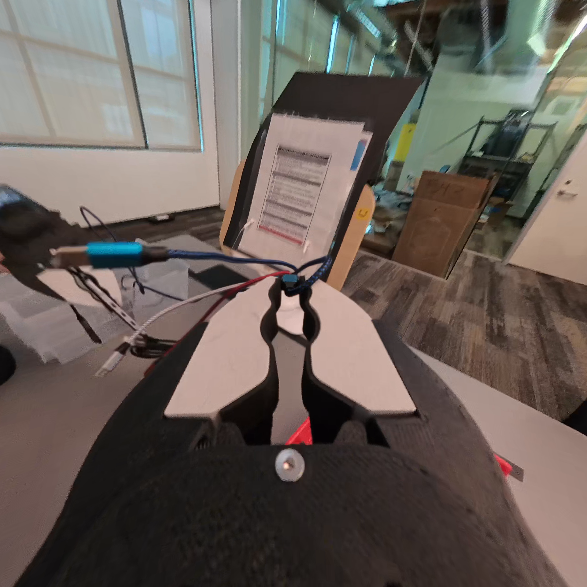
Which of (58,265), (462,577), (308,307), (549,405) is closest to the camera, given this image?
(462,577)

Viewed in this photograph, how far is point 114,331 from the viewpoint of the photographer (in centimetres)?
50.3

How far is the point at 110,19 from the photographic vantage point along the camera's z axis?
215.0cm

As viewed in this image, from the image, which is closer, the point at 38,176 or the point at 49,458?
the point at 49,458

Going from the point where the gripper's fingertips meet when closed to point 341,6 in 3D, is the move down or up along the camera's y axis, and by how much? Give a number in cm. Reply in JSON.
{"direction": "up", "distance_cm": 459.0}

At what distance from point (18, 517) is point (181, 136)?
362.2 cm

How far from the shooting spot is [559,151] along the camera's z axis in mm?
4311

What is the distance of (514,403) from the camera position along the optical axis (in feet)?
1.620

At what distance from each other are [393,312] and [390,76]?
1.712 meters

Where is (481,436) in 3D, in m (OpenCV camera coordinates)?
(0.045, 0.034, 0.059)

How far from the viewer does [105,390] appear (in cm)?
41.4

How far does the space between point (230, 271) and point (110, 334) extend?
1.188 feet

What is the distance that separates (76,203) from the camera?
238.4 centimetres

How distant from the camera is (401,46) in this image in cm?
485.4

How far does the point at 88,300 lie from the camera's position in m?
0.336

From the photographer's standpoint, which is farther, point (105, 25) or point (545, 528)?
point (105, 25)

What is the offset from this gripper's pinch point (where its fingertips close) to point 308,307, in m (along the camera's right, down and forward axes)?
(0.008, 0.013, -0.041)

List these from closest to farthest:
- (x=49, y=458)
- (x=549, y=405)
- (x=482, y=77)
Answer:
(x=49, y=458) → (x=549, y=405) → (x=482, y=77)

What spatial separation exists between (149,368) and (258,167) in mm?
455

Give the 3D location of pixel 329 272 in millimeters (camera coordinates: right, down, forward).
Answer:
(70, -41, 474)

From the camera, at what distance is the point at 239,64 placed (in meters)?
2.713

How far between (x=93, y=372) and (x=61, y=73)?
9.816ft

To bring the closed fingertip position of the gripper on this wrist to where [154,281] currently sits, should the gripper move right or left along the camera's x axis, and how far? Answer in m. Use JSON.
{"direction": "left", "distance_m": 0.293}

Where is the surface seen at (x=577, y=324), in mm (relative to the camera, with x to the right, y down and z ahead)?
(2475, 270, 2142)

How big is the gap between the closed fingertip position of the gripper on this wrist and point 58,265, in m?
0.221

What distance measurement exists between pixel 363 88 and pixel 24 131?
2.935m

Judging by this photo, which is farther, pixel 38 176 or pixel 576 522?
pixel 38 176
